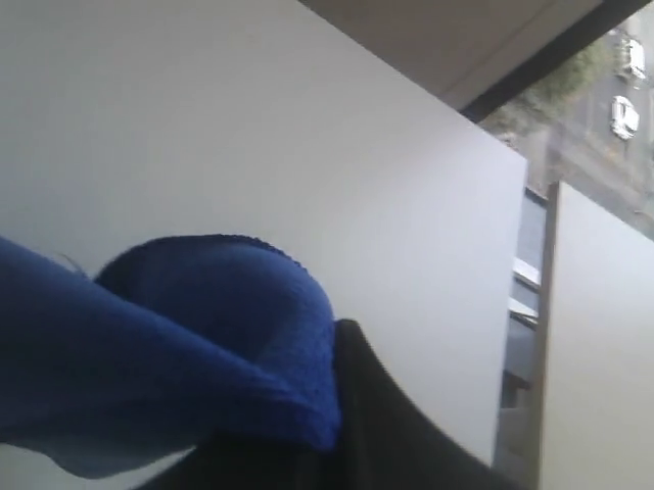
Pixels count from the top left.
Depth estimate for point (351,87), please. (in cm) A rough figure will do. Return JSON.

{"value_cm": 63}

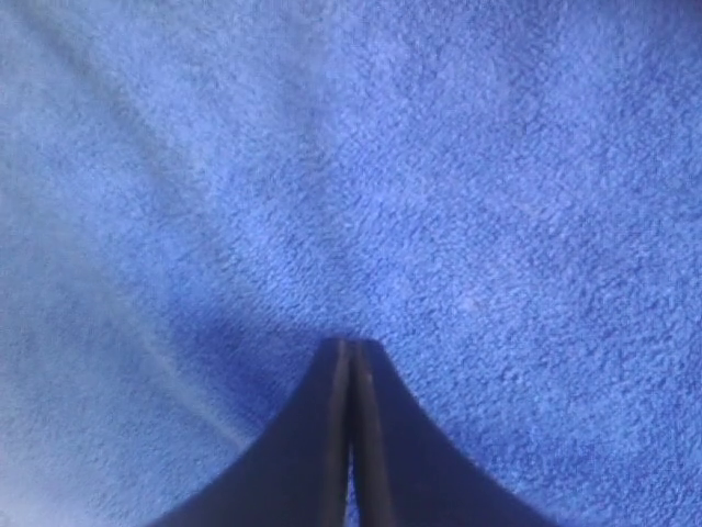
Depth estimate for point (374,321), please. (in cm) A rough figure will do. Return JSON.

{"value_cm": 11}

